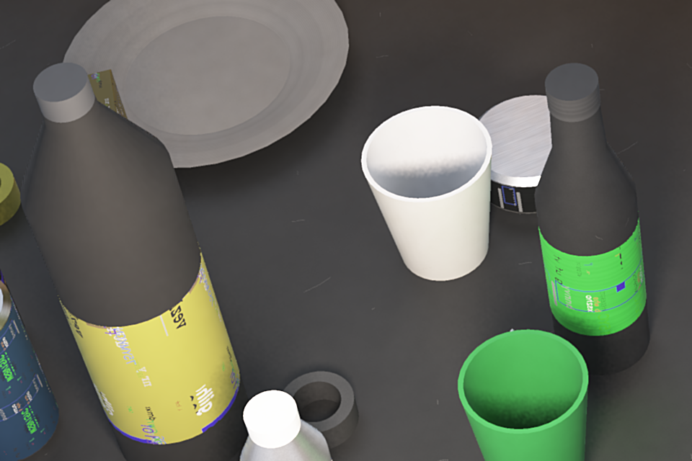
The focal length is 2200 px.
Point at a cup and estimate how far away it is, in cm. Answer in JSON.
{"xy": [428, 170], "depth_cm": 146.5}
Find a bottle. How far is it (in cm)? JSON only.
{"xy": [590, 230], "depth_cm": 128.1}
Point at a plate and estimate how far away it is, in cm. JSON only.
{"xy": [216, 68], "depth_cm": 162.2}
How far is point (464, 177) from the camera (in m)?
1.461
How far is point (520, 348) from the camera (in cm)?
129.2
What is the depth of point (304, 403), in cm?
140.2
